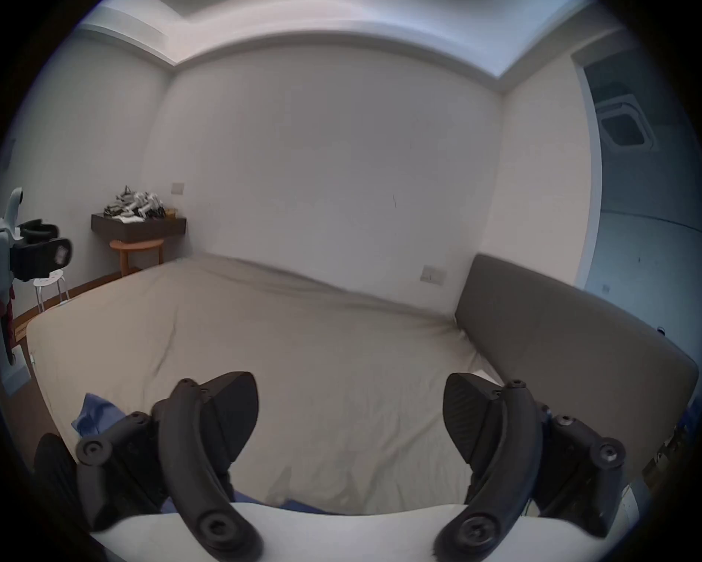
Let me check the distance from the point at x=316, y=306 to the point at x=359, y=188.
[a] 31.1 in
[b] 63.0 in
[a]
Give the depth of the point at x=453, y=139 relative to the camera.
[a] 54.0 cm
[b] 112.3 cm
[b]
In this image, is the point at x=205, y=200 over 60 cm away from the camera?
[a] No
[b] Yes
[b]
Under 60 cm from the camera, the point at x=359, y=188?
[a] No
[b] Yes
[a]
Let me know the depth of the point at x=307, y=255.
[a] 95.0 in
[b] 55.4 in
[b]
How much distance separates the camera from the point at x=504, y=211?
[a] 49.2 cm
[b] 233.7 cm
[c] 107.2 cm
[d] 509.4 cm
[c]
